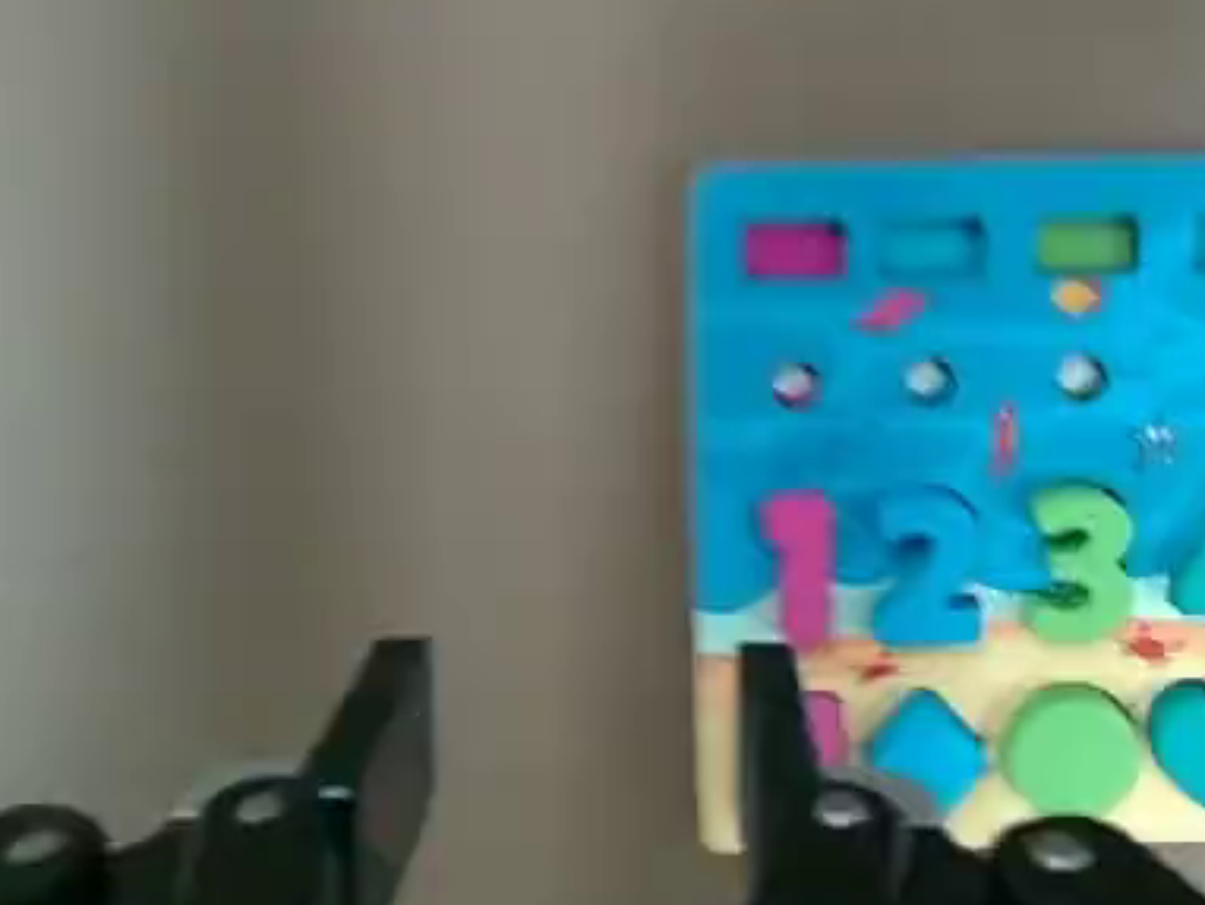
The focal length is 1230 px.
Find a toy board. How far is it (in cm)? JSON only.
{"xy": [1162, 493], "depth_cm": 30.2}
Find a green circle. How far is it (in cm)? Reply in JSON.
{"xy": [1070, 742], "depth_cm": 30.6}
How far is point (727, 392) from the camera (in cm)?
29.8
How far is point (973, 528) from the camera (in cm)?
29.8
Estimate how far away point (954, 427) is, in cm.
29.9
